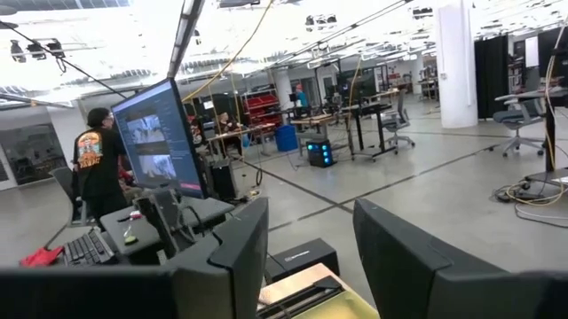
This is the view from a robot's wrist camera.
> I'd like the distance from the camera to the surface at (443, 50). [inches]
about 210.2 in
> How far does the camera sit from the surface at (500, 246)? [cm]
about 226.6 cm
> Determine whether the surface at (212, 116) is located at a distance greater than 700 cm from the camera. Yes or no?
no
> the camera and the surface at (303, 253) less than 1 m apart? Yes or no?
no
